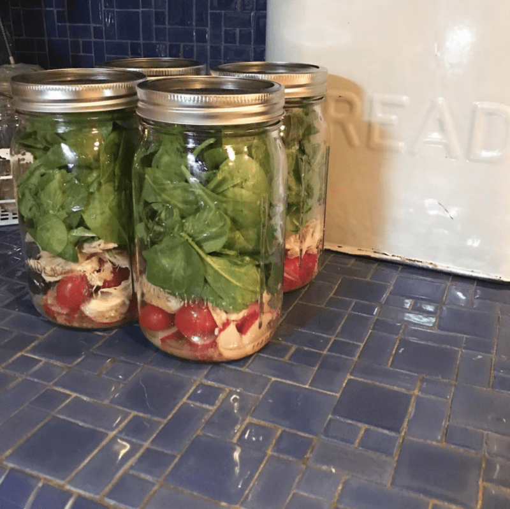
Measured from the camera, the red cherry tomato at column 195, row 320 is 58 centimeters away.
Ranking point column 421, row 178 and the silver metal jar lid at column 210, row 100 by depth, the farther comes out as point column 421, row 178.
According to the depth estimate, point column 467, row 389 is 57 centimeters from the camera.
